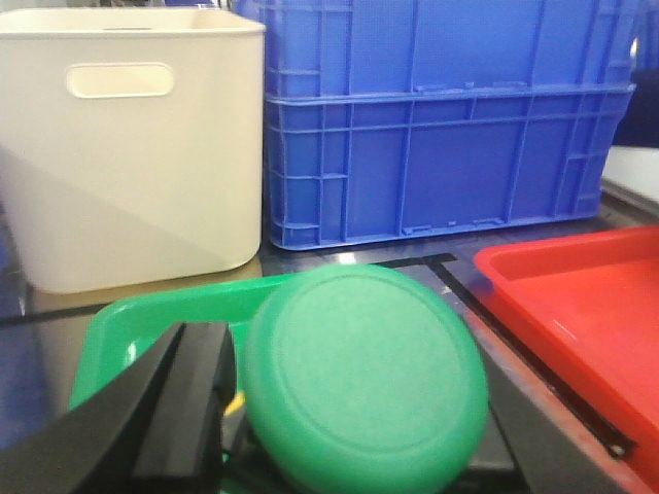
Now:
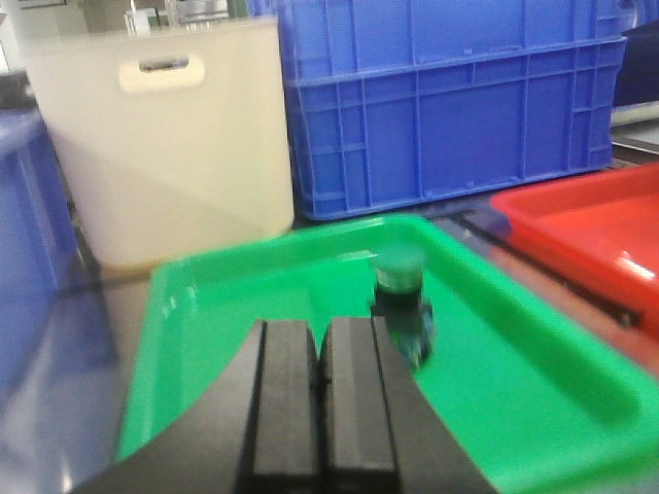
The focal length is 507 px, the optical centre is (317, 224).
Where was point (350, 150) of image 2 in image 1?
[329, 178]
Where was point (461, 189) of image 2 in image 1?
[442, 228]
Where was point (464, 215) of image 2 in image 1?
[443, 262]
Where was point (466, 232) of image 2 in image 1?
[444, 285]
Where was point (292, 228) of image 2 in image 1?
[257, 257]
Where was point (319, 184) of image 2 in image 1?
[292, 212]
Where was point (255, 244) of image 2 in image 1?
[213, 286]
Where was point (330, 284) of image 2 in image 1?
hidden
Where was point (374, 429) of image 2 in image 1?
out of view
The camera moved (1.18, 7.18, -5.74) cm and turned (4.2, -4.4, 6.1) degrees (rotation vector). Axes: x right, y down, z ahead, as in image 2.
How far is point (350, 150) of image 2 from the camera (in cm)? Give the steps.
In image 1: (329, 178)
Lens distortion: small
Corrected for the turn = (329, 178) rotated by (-4.2, 4.4, -6.1) degrees = (365, 212)
Disparity in y = 212 - 150 = 62 px
Pixels from centre = 212 - 224 = -12 px
Depth = (focal length · move down - pixels from centre · move ahead) / disparity = (507 · 7.18 - (-12) · (-5.74)) / 62 = (3640.26 - 68.88) / 62 = 3571.38 / 62 = 57.6 cm
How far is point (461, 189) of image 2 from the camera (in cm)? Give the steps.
In image 1: (442, 228)
Lens distortion: small
Corrected for the turn = (442, 228) rotated by (-4.2, 4.4, -6.1) degrees = (486, 250)
Disparity in y = 250 - 189 = 61 px
Pixels from centre = 250 - 224 = 26 px
Depth = (focal length · move down - pixels from centre · move ahead) / disparity = (507 · 7.18 - 26 · (-5.74)) / 61 = (3640.26 - (-149.24)) / 61 = 3789.5 / 61 = 62.1 cm
